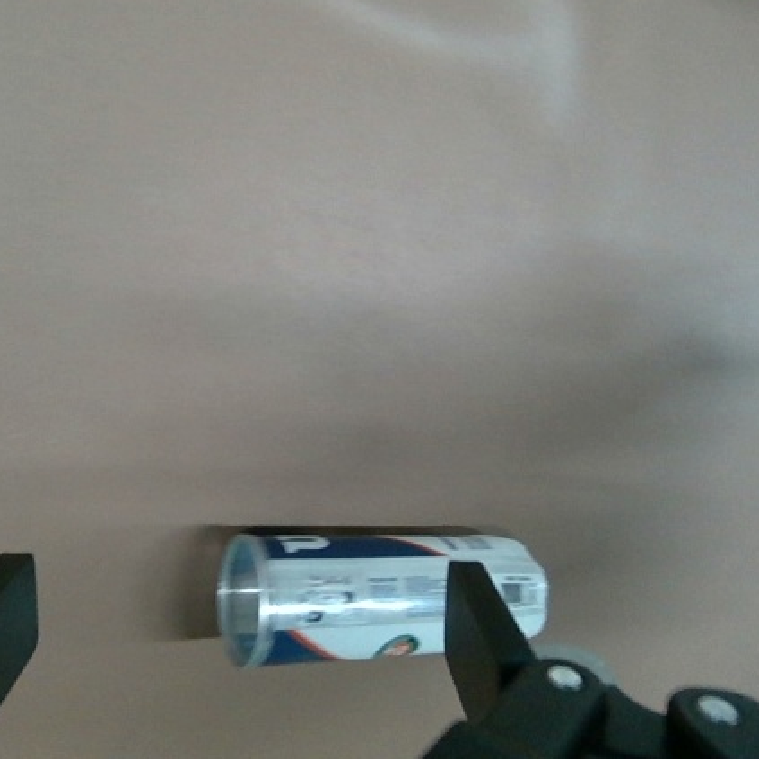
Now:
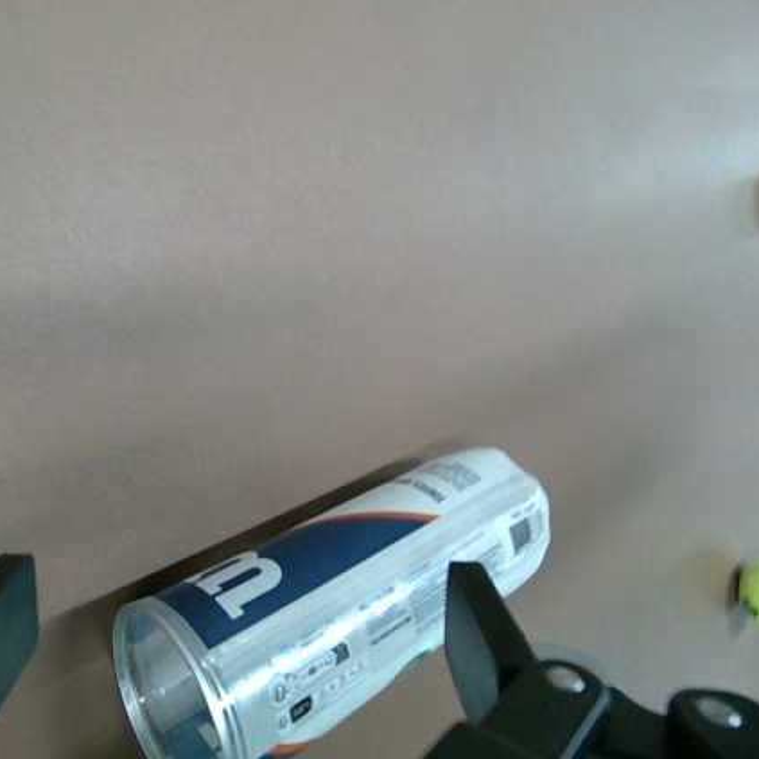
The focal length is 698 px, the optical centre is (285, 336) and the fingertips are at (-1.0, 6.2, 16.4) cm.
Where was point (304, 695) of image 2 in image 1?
[318, 609]
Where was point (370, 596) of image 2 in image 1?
[379, 576]
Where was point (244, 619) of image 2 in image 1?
[294, 555]
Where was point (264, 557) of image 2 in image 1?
[322, 537]
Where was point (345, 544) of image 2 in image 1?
[375, 543]
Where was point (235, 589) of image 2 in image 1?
[296, 542]
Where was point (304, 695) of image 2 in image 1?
[318, 609]
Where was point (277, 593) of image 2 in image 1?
[320, 551]
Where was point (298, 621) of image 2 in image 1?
[327, 570]
